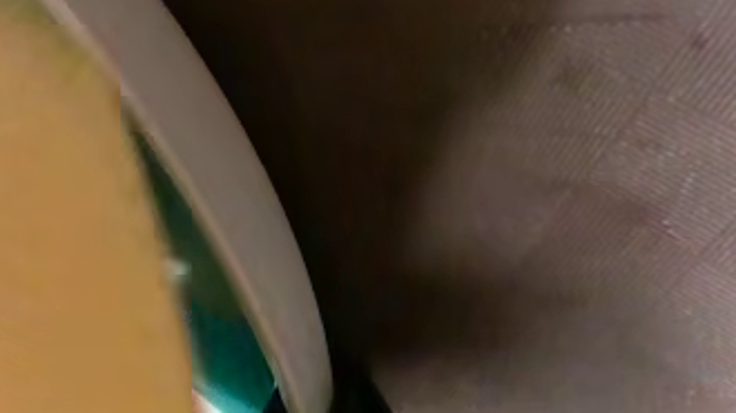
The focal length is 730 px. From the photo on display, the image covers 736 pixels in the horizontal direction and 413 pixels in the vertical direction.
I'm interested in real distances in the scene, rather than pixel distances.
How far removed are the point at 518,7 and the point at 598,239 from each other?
0.081 feet

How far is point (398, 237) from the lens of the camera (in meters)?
0.082

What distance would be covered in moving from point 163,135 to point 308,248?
0.094ft

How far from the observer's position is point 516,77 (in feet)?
0.217

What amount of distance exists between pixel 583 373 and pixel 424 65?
0.039 m

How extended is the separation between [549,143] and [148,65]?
0.126 feet

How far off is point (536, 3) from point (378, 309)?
0.043 m

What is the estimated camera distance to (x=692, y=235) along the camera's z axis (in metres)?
0.068

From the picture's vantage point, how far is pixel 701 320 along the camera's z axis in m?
0.073

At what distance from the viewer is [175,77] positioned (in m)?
0.069

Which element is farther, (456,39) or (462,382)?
(462,382)

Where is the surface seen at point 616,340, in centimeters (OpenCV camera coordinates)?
(2.6, 1.4, 7.8)

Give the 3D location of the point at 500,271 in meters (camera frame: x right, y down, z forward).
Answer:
(0.014, 0.007, 0.079)

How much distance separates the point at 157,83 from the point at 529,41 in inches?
1.36

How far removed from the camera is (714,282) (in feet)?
0.230

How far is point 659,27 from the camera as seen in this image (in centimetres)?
5.9

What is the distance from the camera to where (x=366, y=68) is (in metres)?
0.071

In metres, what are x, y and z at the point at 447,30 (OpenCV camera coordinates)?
(0.007, -0.016, 0.066)

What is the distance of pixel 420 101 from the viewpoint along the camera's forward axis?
2.80 inches

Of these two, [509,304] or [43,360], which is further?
[509,304]
